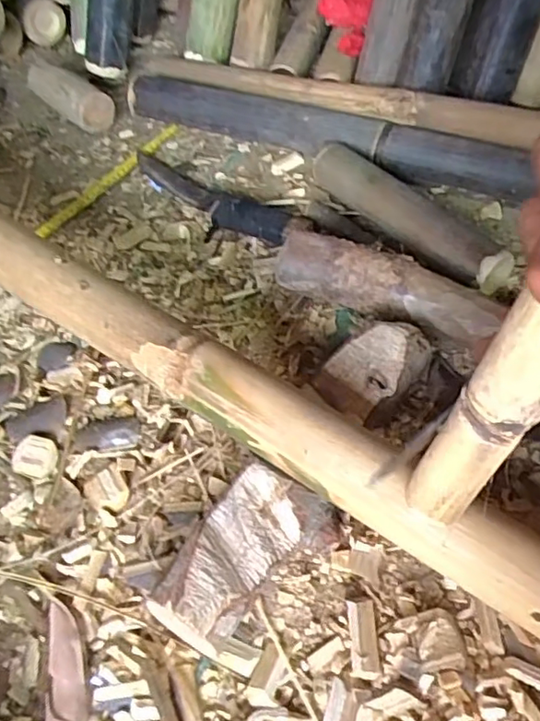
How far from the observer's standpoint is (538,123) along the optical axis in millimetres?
659

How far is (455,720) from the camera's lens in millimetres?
411

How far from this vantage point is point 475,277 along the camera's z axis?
0.61m

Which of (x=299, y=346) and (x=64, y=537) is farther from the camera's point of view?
(x=299, y=346)

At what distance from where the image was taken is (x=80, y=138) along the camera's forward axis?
853 millimetres

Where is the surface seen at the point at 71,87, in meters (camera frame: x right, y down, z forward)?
(-0.274, -0.376, 0.827)

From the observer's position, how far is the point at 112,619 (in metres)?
0.47

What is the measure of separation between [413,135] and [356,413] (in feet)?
1.28

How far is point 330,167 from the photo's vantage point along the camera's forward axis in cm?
70.9

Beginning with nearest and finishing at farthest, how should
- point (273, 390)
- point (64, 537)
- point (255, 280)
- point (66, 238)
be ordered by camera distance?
1. point (273, 390)
2. point (64, 537)
3. point (255, 280)
4. point (66, 238)

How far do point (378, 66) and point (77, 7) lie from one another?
48.4cm

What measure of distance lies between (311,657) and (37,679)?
0.693 ft

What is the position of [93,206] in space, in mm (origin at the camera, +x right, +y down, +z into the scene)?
(-230, -199, 778)

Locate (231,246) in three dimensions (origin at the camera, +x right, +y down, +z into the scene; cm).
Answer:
(-4.5, -13.5, 70.7)

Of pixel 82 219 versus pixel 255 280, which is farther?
pixel 82 219

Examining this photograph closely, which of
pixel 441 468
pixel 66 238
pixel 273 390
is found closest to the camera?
pixel 441 468

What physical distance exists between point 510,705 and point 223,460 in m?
0.29

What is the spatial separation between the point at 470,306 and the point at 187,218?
358 millimetres

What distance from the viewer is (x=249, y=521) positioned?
0.47m

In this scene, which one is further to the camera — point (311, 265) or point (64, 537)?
point (311, 265)

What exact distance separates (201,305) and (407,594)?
364 millimetres

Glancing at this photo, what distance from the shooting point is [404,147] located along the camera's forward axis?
0.72 metres

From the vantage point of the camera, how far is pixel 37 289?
1.770 ft
